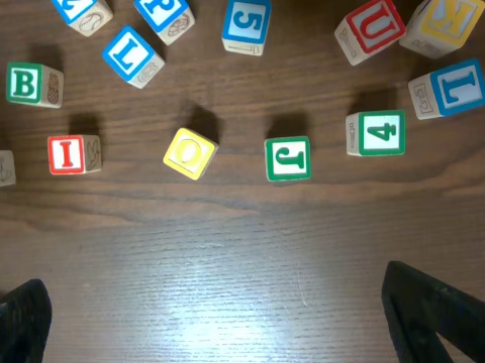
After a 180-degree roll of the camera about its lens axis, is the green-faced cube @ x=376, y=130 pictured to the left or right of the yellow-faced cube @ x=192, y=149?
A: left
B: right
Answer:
A: left
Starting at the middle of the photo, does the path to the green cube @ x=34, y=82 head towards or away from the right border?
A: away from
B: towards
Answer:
A: away from
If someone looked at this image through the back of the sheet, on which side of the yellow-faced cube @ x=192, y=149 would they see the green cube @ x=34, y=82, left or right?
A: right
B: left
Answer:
A: right
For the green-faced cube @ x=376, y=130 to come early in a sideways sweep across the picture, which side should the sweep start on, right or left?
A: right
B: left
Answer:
A: right
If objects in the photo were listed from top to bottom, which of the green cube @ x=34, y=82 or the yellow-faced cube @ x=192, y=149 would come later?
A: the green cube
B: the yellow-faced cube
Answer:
B: the yellow-faced cube
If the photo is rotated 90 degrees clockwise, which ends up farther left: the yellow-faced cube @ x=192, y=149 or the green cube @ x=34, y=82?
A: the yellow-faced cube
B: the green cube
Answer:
A: the yellow-faced cube
